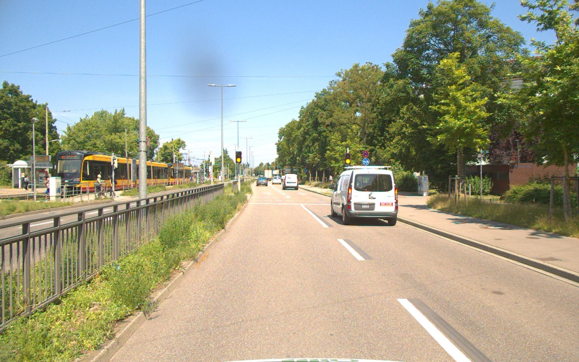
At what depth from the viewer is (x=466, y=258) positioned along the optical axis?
30.8ft

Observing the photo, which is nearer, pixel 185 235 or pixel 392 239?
pixel 185 235

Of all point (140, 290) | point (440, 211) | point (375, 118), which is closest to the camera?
point (140, 290)

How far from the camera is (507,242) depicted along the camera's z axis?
10.8 meters

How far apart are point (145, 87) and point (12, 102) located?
74.5 metres

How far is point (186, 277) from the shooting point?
23.7 ft

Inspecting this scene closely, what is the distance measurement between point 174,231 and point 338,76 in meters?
56.5

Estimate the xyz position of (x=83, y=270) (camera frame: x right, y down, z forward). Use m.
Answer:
(-2.53, 1.06, 5.85)

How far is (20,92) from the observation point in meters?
75.9

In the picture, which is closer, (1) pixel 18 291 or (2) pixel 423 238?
(1) pixel 18 291

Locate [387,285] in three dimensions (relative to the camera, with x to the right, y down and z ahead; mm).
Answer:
(1318, 1446, 6877)

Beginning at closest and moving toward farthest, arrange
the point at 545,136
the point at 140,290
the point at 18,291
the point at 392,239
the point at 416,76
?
the point at 18,291, the point at 140,290, the point at 392,239, the point at 545,136, the point at 416,76

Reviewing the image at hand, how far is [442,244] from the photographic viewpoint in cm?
1130

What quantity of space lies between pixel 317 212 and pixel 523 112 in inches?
392

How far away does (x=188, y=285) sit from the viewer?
6841 millimetres

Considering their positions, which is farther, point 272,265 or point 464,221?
point 464,221

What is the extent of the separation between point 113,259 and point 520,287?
588cm

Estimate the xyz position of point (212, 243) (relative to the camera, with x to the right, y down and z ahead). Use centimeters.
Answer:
(-176, 134, 1050)

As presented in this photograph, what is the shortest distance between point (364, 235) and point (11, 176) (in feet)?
184

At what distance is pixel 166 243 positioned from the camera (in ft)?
28.1

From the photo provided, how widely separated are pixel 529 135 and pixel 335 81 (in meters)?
51.1

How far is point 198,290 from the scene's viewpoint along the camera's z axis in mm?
6479

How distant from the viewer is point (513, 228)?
43.5 feet
